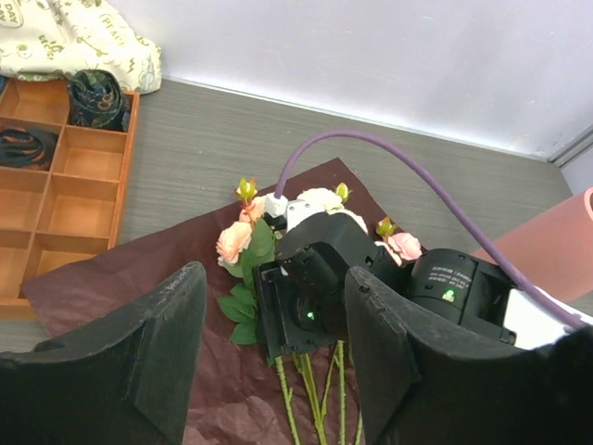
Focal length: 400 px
**Question:** If the image were spun half a turn in its own plane, would the peach rose at (x=233, y=243) lie to the left or right of the salmon-pink vase at (x=565, y=249)?
**Answer:** right

**Question:** Exchanging the peach rose at (x=233, y=243) with the salmon-pink vase at (x=565, y=249), does the peach rose at (x=233, y=243) travel toward the image's right or left side?
**Answer:** right

